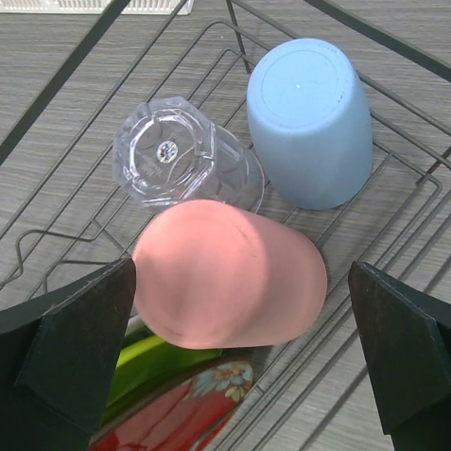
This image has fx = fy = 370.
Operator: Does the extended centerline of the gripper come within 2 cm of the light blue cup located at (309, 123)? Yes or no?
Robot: no
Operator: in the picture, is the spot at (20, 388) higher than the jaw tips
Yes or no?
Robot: no
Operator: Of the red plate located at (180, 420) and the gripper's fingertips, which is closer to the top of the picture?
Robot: the gripper's fingertips
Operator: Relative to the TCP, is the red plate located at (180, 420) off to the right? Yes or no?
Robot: no
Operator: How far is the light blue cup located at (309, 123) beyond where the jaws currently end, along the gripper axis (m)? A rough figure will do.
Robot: 0.06 m
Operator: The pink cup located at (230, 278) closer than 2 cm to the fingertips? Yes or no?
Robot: yes
